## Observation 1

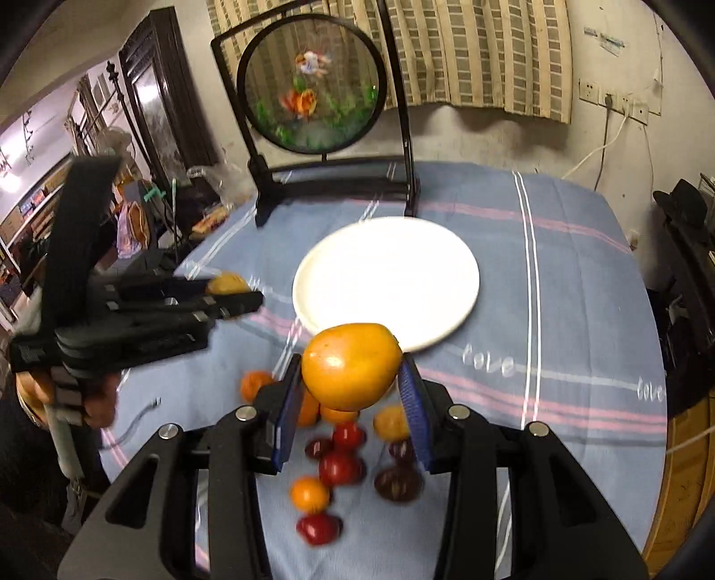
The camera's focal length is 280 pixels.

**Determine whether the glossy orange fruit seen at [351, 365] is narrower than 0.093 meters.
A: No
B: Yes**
B: Yes

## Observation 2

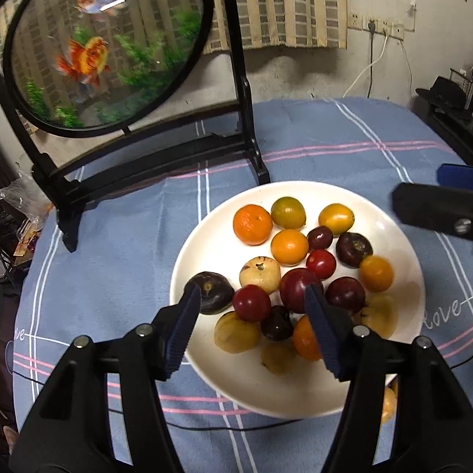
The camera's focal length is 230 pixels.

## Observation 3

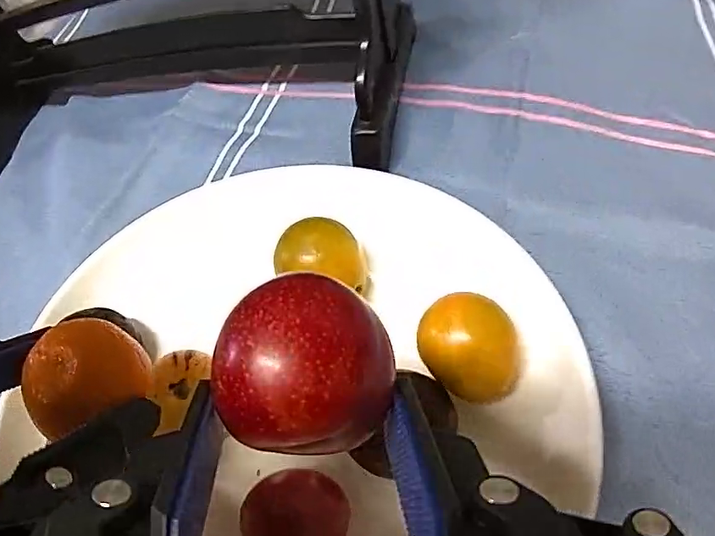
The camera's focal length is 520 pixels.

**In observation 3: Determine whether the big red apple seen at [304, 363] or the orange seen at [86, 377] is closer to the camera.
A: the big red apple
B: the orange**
A: the big red apple

